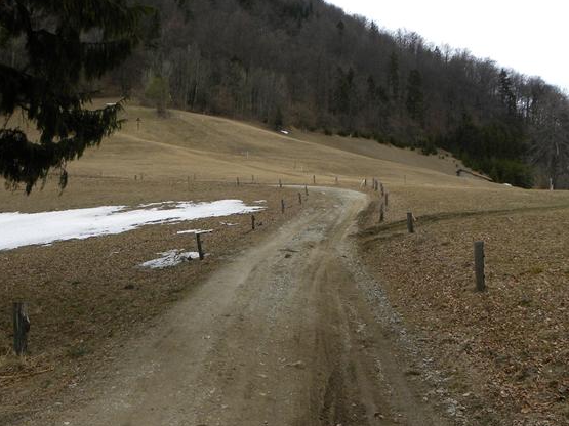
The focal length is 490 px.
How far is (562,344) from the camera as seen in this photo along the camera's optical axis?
6.86m

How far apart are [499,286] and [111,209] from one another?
79.9 ft

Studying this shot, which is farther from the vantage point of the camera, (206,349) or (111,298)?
(111,298)

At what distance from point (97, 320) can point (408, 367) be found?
5.86 meters

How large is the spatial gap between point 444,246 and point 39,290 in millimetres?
10966

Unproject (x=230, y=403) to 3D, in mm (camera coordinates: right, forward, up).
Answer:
(-668, 5950, -2332)

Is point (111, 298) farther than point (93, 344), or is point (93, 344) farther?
point (111, 298)

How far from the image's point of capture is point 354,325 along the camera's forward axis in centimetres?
921

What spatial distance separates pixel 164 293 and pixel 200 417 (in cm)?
569

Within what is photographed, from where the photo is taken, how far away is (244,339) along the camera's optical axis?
819cm

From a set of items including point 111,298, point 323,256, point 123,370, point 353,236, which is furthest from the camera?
point 353,236

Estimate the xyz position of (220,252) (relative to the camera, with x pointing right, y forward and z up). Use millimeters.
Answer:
(-2022, 15453, -1252)

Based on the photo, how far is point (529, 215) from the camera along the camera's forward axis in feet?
58.7

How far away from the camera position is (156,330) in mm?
8526

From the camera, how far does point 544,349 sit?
22.5 feet

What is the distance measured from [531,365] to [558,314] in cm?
156

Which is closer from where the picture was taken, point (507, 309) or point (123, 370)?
point (123, 370)

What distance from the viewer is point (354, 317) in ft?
31.6

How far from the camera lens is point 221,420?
5.56 m

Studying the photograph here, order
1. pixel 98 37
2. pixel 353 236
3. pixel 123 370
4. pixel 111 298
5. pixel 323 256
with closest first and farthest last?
pixel 123 370 → pixel 98 37 → pixel 111 298 → pixel 323 256 → pixel 353 236

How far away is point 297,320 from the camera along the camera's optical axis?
9353 millimetres

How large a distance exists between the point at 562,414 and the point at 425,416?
1.38 metres

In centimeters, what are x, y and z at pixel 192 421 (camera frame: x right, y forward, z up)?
(-105, 549, -236)
